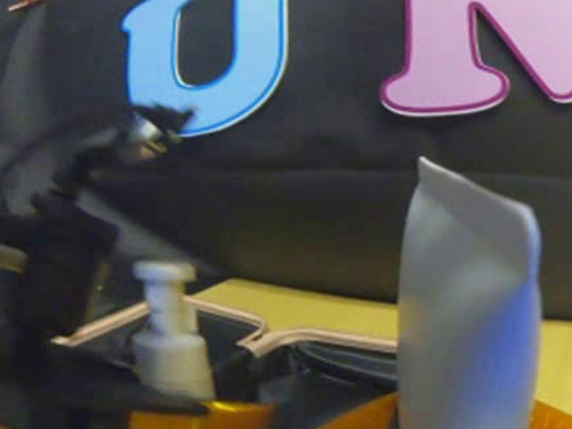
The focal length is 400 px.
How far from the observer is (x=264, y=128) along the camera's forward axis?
0.493 meters

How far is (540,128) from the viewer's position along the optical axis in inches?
12.30

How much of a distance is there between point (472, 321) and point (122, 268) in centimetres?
72.4

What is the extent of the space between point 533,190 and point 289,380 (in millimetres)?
330

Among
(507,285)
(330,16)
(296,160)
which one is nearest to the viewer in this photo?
(507,285)

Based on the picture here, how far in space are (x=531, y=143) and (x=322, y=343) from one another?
0.310 metres

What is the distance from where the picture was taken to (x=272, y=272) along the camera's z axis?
63.3 centimetres

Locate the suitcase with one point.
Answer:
(295, 345)

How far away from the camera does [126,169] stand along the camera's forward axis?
59.7 cm

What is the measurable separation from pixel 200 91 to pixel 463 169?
37.4 cm

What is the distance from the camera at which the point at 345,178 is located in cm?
46.3

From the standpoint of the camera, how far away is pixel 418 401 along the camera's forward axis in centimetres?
7.3

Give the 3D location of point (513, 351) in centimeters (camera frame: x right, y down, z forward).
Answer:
(4.0, 2.8, 6.0)

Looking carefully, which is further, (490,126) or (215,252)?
(215,252)

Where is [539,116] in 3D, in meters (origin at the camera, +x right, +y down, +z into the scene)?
(0.223, -0.113, 0.308)

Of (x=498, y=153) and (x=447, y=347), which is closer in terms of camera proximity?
(x=447, y=347)

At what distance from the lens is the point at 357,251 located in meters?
0.512

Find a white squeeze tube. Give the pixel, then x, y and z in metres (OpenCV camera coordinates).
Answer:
(466, 338), at (0.032, 0.026, 0.064)

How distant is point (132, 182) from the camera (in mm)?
608
